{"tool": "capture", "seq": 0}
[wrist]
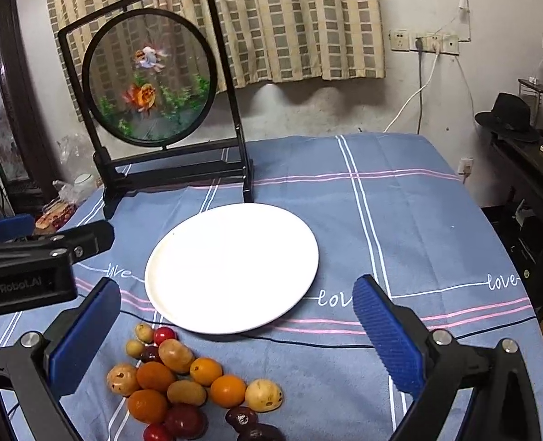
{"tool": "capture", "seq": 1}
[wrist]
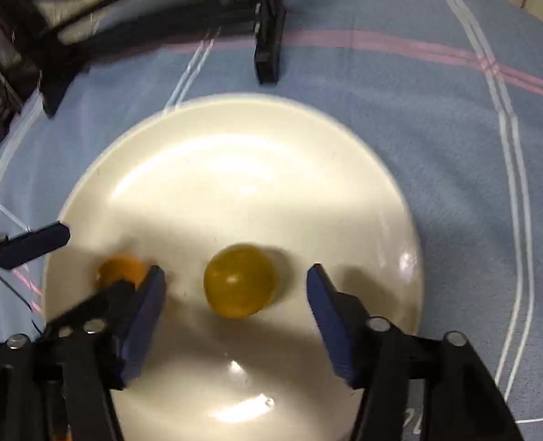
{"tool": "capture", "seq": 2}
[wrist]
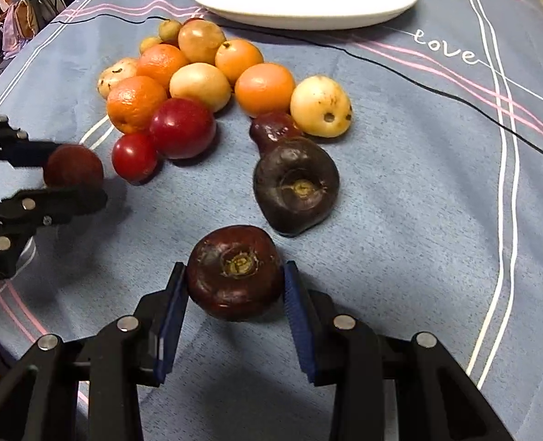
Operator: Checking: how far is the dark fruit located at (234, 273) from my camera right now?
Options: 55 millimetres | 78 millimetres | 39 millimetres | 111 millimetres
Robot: 111 millimetres
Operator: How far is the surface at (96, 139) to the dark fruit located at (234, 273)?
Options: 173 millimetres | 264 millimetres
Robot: 173 millimetres
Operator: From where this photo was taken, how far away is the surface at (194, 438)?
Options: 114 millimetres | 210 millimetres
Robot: 114 millimetres
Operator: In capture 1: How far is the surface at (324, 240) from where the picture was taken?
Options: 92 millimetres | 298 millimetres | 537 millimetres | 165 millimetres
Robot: 165 millimetres
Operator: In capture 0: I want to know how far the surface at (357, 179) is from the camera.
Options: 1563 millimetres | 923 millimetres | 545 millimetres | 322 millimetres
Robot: 545 millimetres
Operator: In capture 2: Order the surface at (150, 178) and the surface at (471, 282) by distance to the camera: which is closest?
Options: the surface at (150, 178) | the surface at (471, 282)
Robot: the surface at (471, 282)
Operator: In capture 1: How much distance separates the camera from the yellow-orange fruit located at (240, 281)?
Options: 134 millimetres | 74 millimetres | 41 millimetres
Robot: 134 millimetres
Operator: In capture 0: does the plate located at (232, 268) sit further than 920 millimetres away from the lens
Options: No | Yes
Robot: No
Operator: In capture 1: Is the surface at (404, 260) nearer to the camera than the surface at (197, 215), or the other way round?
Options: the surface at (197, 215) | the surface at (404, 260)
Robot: the surface at (404, 260)
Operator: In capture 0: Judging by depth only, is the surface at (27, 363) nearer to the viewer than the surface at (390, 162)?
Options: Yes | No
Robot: Yes
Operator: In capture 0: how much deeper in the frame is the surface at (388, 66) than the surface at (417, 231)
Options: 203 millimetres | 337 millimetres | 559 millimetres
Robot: 559 millimetres
